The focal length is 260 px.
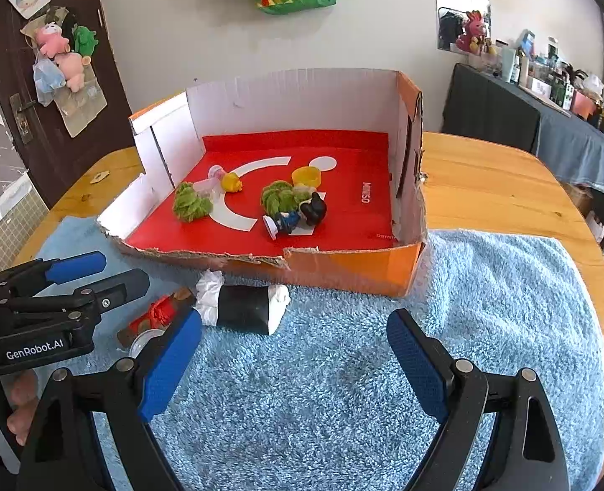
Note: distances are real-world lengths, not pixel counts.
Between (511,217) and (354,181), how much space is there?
18.5 cm

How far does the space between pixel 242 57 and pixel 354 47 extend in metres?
0.54

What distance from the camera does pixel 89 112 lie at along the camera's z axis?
0.89 m

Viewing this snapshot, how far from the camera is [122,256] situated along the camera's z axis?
0.23m

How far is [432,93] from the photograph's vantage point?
99.0cm

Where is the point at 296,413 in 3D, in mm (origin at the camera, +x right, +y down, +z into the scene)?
(-2, 95, 124)

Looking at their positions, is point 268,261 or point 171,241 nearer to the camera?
point 268,261

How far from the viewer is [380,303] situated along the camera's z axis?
166 mm

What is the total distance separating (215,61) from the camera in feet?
3.31

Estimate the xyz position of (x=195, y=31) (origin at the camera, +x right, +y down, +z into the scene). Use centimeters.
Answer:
(-52.1, -106.5, 87.3)

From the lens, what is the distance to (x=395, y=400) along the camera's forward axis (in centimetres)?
12.2

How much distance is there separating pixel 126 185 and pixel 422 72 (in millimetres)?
1266

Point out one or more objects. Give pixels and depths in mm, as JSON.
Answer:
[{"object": "red-wrapped stick", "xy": [159, 313], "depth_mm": 162}, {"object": "black-and-white roll", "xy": [249, 309], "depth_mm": 155}, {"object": "yellow cup", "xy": [306, 176], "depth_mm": 259}, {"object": "wooden table", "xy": [495, 183], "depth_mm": 253}, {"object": "cardboard box", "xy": [362, 275], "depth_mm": 146}, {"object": "dark-haired figurine", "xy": [303, 212], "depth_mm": 206}]

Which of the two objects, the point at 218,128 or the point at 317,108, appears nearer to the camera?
the point at 317,108

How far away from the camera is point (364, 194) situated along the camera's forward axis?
0.793 feet

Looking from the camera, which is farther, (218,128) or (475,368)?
(218,128)

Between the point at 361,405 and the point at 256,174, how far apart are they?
257 mm

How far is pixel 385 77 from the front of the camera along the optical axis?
22.7 centimetres
